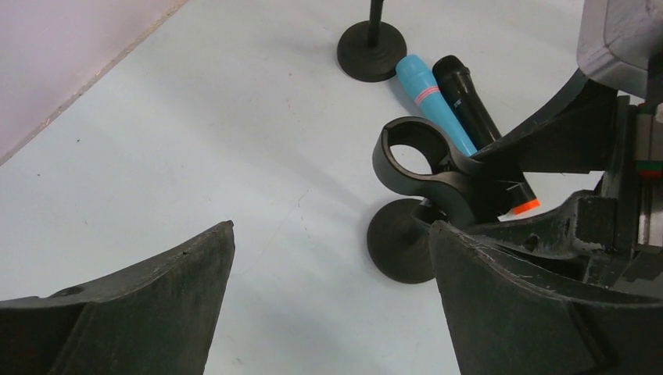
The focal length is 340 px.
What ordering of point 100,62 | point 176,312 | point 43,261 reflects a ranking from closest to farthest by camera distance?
point 176,312, point 43,261, point 100,62

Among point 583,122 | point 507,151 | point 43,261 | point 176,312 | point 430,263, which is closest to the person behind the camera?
point 176,312

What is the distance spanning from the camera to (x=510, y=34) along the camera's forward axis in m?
0.538

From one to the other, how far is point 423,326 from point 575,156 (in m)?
0.284

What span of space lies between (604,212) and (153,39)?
65.9 cm

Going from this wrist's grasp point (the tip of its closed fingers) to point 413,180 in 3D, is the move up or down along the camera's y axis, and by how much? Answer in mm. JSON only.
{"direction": "up", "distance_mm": 24}

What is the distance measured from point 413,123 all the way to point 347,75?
32.8 cm

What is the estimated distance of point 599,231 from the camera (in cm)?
11.7

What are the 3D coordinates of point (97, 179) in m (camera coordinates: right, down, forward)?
(-0.347, -0.013, 0.489)

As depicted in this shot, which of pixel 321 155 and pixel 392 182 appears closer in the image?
pixel 392 182

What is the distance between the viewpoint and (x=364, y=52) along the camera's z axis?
51.8cm

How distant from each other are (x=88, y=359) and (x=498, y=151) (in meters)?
0.221

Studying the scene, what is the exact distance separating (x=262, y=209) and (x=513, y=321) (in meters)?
0.407

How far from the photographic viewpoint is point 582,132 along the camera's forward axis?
0.586 feet

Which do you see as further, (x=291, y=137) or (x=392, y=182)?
(x=291, y=137)

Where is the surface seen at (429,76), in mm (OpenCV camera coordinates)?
(135, -158, 473)

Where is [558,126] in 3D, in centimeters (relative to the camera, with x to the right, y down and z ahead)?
(12.1, -3.3, 18.0)

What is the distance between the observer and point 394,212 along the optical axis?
1.447 feet

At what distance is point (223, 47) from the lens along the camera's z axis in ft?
1.822

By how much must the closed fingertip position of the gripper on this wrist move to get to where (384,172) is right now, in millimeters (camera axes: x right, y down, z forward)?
(36, -30, 81)

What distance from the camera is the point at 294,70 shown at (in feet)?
1.750

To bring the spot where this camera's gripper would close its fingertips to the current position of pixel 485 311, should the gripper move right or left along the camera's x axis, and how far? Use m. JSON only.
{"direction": "right", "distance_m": 0.044}

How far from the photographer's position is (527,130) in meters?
0.194

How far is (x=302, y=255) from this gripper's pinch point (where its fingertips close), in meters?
0.302

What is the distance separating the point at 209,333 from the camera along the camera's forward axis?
122 mm

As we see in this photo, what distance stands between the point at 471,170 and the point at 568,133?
0.058 meters

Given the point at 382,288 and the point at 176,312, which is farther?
the point at 382,288
